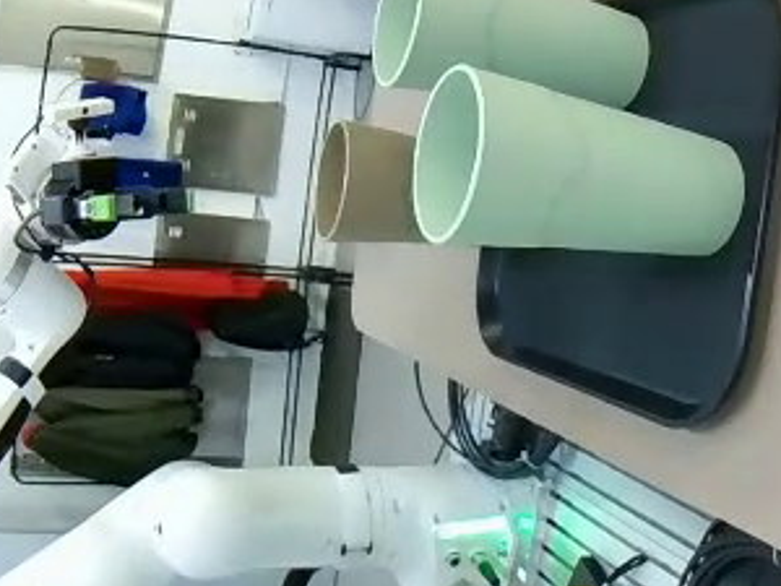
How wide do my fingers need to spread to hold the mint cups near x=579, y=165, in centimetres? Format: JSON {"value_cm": 7.6}
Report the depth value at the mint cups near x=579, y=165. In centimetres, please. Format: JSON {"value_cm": 43.2}
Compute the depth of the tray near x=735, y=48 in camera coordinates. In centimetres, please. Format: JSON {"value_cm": 49.0}
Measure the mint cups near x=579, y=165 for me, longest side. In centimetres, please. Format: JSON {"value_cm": 17.5}
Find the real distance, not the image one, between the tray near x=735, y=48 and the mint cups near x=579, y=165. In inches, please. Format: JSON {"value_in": 5.4}
